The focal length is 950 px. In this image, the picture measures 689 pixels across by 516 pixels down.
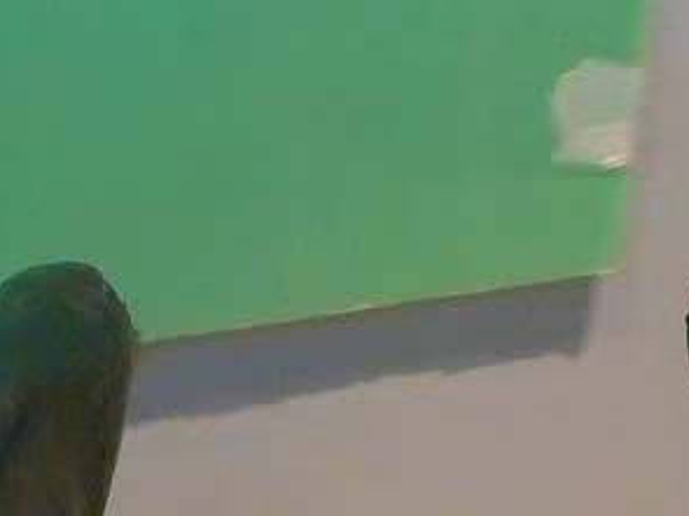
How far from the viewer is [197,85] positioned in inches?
11.61

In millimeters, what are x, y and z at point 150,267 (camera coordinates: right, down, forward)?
(-64, 3, 314)

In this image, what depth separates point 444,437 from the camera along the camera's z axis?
40.4 cm

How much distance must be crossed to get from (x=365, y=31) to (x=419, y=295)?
0.103m

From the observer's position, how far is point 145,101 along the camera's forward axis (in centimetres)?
29.2

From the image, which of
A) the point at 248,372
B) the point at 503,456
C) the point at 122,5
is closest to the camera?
the point at 122,5

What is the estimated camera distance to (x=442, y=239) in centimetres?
34.8

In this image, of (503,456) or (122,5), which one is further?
(503,456)

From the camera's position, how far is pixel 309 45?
11.85 inches

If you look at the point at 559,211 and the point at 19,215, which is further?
the point at 559,211

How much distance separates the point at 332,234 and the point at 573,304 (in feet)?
0.399

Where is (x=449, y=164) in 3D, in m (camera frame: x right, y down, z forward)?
(0.037, -0.033, 0.335)

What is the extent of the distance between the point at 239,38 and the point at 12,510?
0.792 ft

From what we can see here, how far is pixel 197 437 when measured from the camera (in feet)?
1.184

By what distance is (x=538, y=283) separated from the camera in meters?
0.370

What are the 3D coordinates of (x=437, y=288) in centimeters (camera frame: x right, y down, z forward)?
(3.5, 1.1, 35.6)

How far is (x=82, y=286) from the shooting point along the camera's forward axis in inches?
3.70

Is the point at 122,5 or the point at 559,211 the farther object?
the point at 559,211

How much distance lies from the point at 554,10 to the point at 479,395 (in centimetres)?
16.4

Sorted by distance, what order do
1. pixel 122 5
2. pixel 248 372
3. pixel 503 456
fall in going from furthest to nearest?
1. pixel 503 456
2. pixel 248 372
3. pixel 122 5

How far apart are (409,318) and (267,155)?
0.096m

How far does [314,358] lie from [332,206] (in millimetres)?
67

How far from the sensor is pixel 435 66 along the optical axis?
31.7 centimetres
